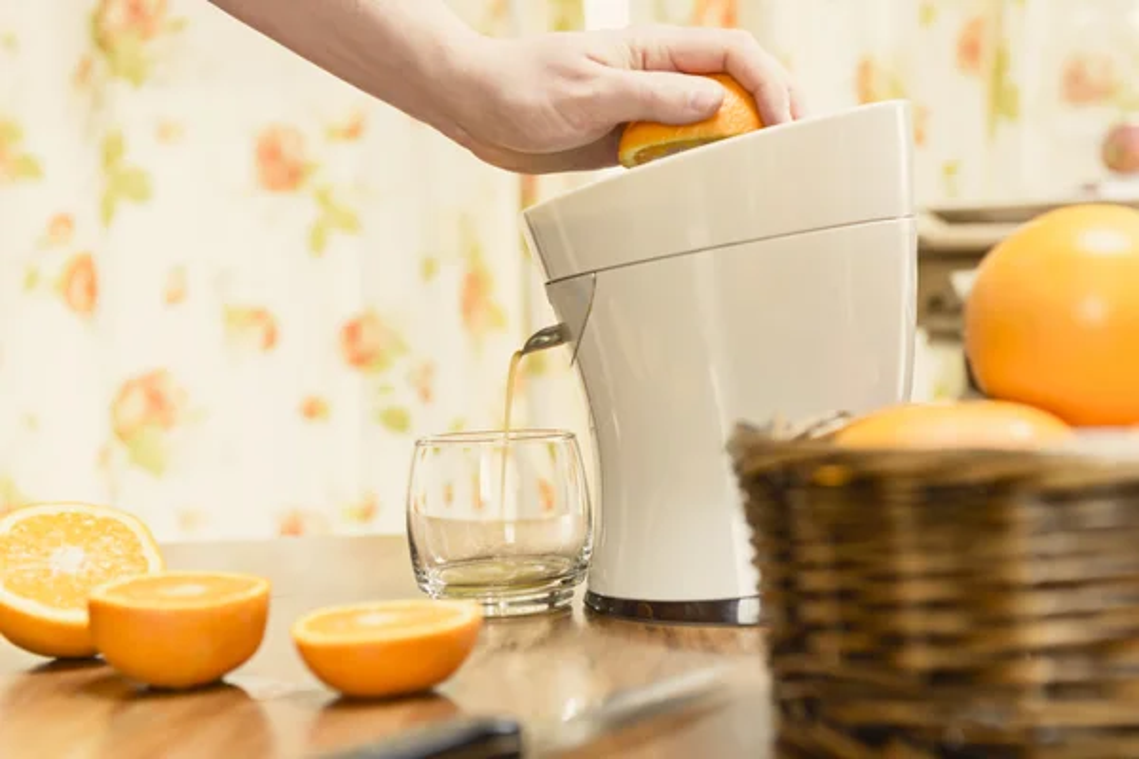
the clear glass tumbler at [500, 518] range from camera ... 89 cm
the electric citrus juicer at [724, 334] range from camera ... 85 cm
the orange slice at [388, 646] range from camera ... 71 cm
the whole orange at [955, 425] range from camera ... 62 cm
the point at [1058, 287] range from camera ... 64 cm
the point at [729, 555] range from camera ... 86 cm
